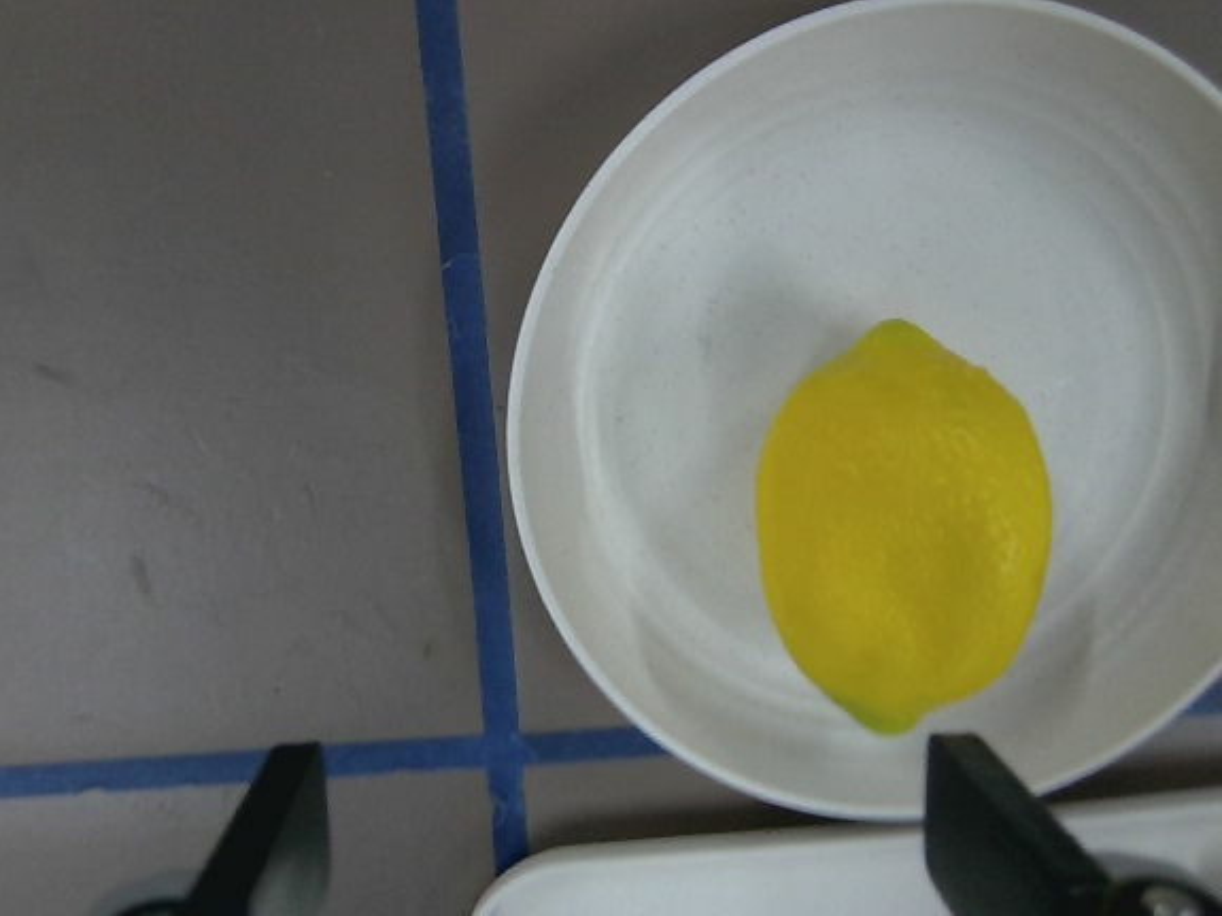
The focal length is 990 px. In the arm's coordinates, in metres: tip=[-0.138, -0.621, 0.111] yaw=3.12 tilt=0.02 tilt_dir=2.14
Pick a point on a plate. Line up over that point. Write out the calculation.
Plate: at (982, 166)
Going straight down, the gripper lands at: (590, 591)
Offset right in the image: about 0.100 m
Offset up in the image: about 0.103 m
Image right, in the arm's axes = (cos(yaw), sin(yaw)) = (cos(3.12), sin(3.12)) = (-1.000, 0.022)
Image up, in the arm's axes = (-sin(yaw), cos(yaw)) = (-0.022, -1.000)
Move = offset right * image right + offset up * image up = 0.100 * (-1.000, 0.022) + 0.103 * (-0.022, -1.000) = (-0.102, -0.101) m
Target = tip + move = (-0.138, -0.621) + (-0.102, -0.101) = (-0.240, -0.722) m
Length of the move = sqrt((-0.102)^2 + (-0.101)^2) = 0.144 m
Lined up already (within 0.02 m)? 0.144 >= 0.02, so no
